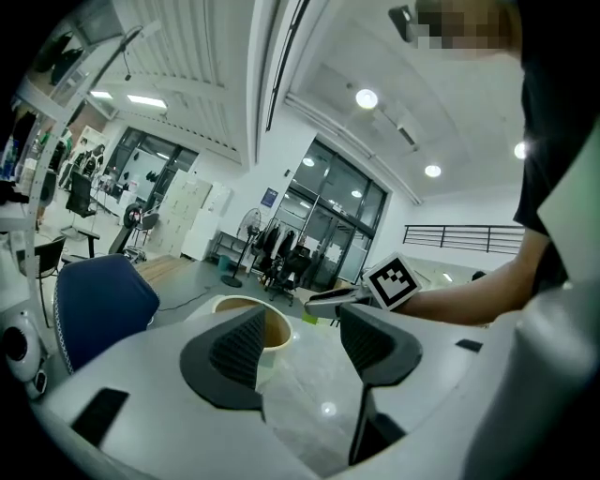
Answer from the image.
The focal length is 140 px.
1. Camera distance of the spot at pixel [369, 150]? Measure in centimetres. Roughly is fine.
393
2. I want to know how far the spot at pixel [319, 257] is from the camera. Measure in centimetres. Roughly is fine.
431
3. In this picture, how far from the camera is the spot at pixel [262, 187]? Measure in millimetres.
3363
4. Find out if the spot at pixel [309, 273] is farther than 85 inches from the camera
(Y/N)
Y
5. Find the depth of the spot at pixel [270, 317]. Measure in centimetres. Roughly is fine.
34
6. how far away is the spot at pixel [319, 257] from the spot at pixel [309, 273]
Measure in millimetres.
567
